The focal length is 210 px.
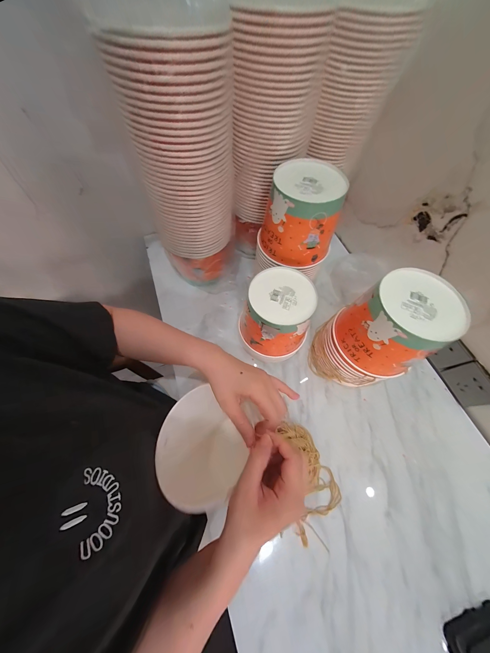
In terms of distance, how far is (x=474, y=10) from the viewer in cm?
33.0

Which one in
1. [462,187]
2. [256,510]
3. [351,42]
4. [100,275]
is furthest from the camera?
[100,275]

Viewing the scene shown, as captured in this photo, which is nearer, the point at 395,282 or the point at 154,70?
the point at 154,70

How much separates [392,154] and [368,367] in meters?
0.514

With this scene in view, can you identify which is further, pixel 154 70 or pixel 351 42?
pixel 351 42

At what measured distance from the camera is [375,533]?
390 mm

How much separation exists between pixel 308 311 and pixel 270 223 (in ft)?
0.599

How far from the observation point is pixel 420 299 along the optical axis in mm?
332

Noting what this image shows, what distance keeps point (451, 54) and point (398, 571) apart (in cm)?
90.1

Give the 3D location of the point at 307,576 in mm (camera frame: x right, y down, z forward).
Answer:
(105, 420, 360)

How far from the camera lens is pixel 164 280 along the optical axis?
617 millimetres

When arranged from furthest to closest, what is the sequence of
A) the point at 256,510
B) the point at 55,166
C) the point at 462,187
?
the point at 55,166 → the point at 462,187 → the point at 256,510

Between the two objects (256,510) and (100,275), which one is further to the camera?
(100,275)

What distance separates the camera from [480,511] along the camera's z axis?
42.7 cm

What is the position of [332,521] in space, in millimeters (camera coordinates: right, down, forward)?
(161, 360, 395)

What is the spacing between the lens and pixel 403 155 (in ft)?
1.672

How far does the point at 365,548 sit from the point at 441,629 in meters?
0.138

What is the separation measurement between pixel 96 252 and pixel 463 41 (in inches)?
38.23

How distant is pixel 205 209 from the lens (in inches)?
22.61

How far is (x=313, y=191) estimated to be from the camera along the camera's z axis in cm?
36.7

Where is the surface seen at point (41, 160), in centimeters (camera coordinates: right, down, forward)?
(-47.3, -38.6, 49.7)

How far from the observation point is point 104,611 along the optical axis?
183 mm

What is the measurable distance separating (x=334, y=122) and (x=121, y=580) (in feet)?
2.420
